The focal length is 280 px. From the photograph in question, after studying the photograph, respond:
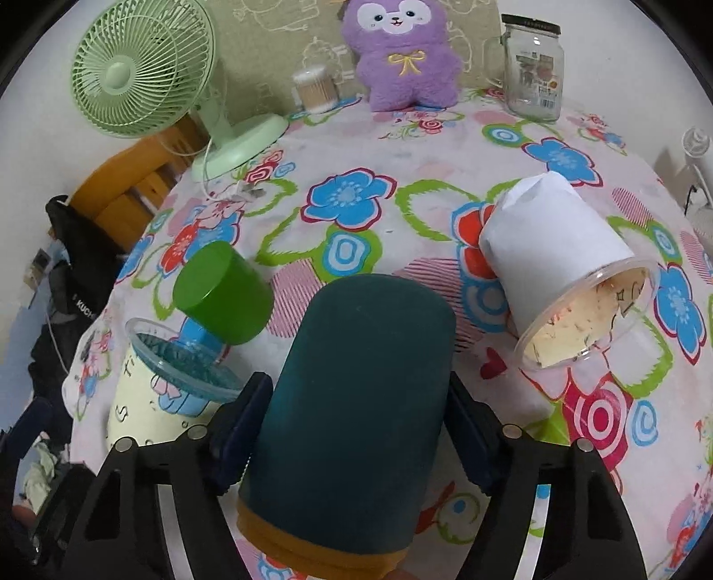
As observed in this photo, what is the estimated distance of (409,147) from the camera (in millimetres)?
229

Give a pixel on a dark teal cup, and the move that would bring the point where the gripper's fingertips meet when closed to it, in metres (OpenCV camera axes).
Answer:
(357,393), offset (0.000, -0.011, -0.052)

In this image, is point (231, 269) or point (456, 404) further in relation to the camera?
point (231, 269)

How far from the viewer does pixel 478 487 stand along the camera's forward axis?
0.304 feet

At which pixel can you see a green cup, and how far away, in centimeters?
[223,299], 13.4 centimeters

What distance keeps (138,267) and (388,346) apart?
336 mm

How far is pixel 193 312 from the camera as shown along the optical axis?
130 millimetres

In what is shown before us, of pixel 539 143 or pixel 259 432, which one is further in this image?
pixel 539 143

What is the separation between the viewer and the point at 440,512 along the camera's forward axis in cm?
9.1

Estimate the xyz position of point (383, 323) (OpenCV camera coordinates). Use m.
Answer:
(0.009, 0.006, 0.090)

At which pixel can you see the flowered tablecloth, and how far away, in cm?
(401, 156), 22.3 cm

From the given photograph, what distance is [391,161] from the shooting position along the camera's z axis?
223 mm

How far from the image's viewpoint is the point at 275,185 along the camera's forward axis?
0.25 metres

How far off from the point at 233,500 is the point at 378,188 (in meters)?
0.24

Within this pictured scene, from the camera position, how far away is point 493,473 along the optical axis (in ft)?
0.20

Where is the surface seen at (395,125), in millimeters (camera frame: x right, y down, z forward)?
(46, -205, 263)

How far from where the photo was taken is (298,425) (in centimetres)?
7.4

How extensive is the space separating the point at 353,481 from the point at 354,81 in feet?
1.59

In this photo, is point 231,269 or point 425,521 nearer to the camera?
point 425,521

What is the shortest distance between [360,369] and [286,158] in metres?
0.28
